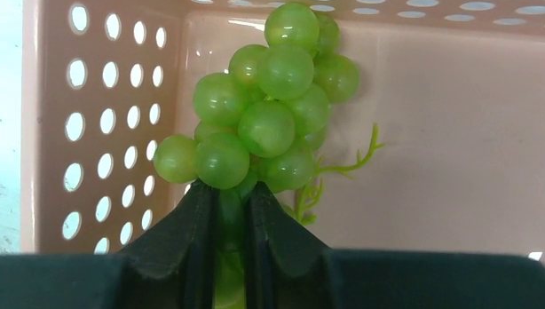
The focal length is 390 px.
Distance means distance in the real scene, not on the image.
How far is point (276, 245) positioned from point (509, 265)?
0.052 metres

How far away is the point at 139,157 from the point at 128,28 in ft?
0.158

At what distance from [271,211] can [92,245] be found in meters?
0.065

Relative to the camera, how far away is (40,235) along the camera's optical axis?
0.101 metres

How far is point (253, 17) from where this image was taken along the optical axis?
0.510 feet

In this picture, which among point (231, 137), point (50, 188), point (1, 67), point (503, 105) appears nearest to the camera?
point (50, 188)

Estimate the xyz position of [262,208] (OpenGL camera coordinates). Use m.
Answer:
(-0.003, -0.015, -0.109)

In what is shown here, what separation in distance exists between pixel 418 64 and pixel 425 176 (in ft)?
0.145

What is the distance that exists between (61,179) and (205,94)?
0.050 meters

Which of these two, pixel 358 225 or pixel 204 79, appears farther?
pixel 358 225

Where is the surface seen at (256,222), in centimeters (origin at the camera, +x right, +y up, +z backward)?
(-0.4, -1.7, -9.9)

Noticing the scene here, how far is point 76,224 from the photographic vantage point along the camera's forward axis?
0.378 ft

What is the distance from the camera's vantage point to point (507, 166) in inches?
6.06

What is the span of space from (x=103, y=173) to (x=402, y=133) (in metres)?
0.113

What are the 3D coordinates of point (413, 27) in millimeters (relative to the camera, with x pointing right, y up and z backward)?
(53, 48, -148)

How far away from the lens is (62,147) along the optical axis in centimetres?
10.4

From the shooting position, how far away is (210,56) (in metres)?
0.162

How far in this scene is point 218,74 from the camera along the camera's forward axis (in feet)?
0.420

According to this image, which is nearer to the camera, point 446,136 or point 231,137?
point 231,137

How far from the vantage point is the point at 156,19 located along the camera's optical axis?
140 mm

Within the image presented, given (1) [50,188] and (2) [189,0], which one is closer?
(1) [50,188]

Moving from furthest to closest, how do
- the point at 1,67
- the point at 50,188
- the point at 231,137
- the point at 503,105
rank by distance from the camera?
the point at 1,67, the point at 503,105, the point at 231,137, the point at 50,188

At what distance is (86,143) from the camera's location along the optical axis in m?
0.113
